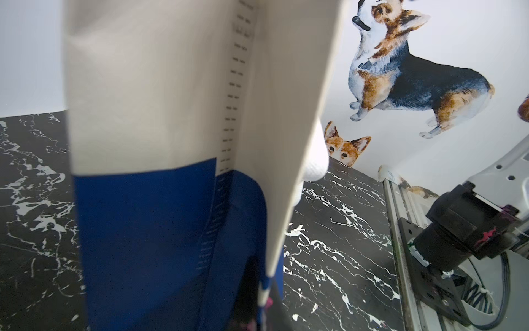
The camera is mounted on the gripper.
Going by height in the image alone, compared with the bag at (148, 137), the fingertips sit lower.
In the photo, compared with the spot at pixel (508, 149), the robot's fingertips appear lower.
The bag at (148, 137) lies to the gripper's left.
